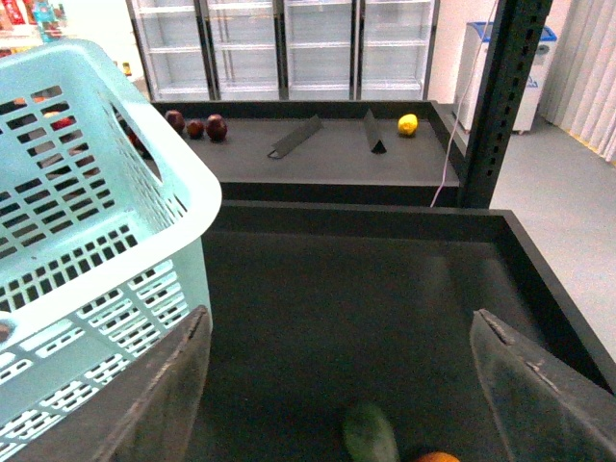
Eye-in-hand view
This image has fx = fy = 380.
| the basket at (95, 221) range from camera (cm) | 43.0 |
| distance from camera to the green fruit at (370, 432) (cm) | 43.0 |
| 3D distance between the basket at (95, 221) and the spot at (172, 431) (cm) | 41.5 |
